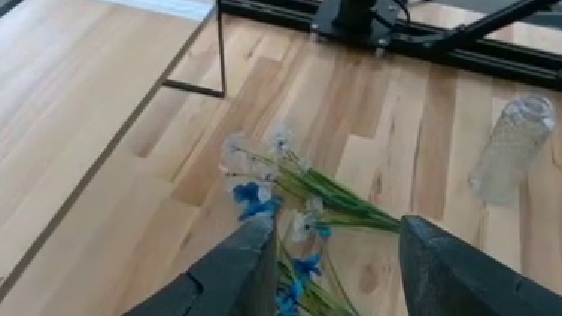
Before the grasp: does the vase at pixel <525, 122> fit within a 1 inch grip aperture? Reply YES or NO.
NO
